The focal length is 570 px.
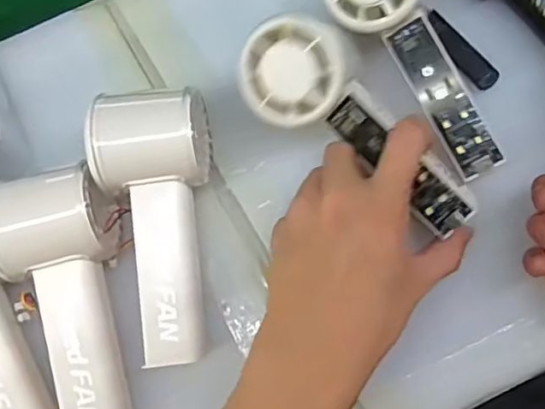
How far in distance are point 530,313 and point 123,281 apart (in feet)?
0.770

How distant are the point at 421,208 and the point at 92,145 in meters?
0.177

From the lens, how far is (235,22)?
0.368 metres

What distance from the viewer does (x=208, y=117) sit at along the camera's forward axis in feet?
1.166

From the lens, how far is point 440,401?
320mm

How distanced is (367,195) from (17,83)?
24.6cm

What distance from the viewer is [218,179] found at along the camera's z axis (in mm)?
355

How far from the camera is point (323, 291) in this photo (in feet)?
0.847

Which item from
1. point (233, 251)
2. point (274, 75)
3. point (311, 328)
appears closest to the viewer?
point (311, 328)

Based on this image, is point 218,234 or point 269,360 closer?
point 269,360

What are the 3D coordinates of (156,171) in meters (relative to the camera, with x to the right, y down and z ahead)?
(-0.062, -0.018, 0.315)

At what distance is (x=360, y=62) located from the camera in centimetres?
33.3

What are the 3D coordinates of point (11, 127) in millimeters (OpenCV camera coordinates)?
(-162, -48, 370)

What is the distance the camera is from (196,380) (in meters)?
0.339

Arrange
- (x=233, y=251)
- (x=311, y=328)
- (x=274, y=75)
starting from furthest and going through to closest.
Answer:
(x=233, y=251) → (x=274, y=75) → (x=311, y=328)

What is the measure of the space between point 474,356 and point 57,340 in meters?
0.226

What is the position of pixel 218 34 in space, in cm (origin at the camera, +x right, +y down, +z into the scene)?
(-3.4, -10.9, 36.8)

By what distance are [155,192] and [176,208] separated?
0.014m

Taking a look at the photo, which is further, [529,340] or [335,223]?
[529,340]

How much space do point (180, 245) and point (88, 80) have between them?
0.455 ft

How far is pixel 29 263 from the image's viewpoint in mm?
312

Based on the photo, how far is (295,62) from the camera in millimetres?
293

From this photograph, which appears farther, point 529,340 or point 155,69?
point 155,69
